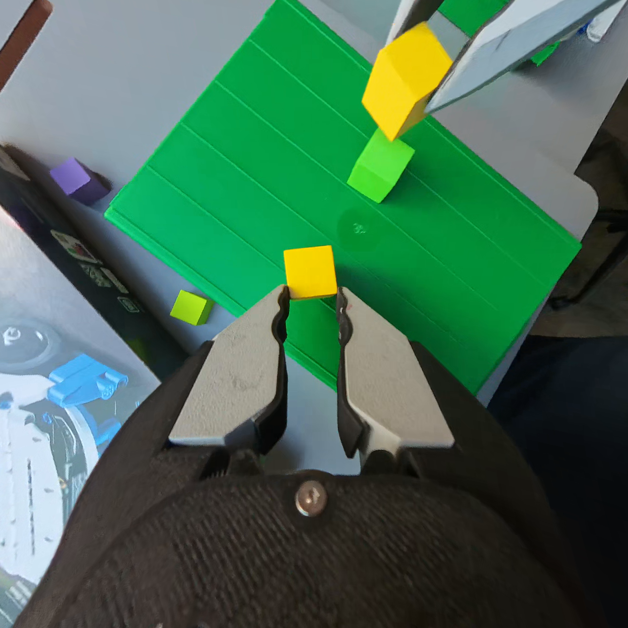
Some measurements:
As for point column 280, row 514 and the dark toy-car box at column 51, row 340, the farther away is the dark toy-car box at column 51, row 340.
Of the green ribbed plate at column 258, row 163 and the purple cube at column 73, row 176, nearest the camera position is the green ribbed plate.
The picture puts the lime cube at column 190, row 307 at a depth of 24.2 centimetres.
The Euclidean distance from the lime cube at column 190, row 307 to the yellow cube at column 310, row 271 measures 15.7 centimetres.
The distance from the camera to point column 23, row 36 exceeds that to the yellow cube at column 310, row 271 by 12.0 centimetres.
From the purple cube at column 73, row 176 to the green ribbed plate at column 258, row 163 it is 19.1 centimetres.
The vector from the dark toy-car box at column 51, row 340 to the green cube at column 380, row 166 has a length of 25.4 centimetres.
